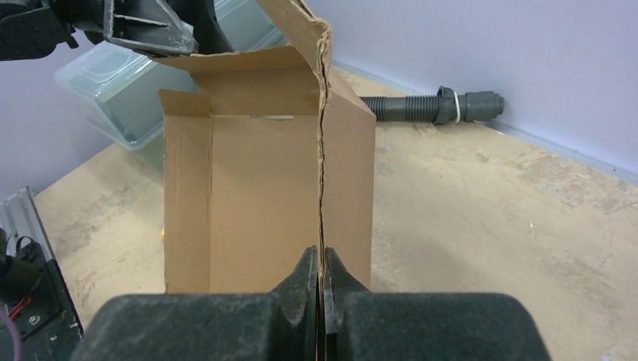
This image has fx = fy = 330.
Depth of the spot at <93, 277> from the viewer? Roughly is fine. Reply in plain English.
Close to 56 cm.

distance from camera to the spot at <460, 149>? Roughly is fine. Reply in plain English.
Around 57 cm.

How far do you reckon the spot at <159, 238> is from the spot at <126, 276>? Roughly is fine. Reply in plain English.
approx 8 cm

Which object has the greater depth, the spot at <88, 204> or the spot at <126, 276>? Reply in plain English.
The spot at <88, 204> is further.

